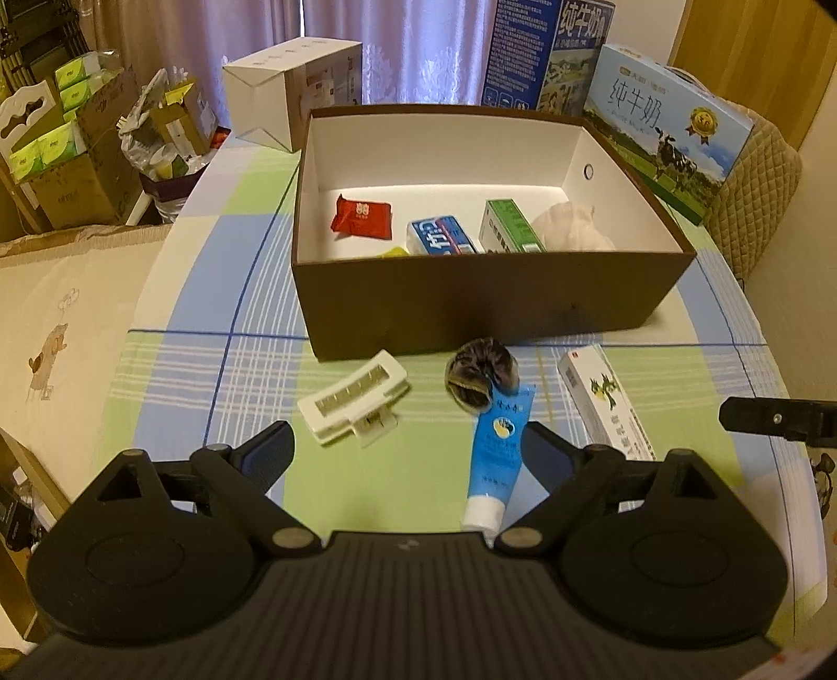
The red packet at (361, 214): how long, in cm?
Roughly 6.1 centimeters
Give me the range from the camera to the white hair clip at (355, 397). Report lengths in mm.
Roughly 291 millimeters
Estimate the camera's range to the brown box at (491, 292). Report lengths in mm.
Roughly 285 millimeters
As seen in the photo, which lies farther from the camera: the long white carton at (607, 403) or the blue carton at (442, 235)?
The blue carton
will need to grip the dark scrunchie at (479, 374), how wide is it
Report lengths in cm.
Roughly 5.9 centimeters
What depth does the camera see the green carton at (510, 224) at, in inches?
Roughly 14.3 inches
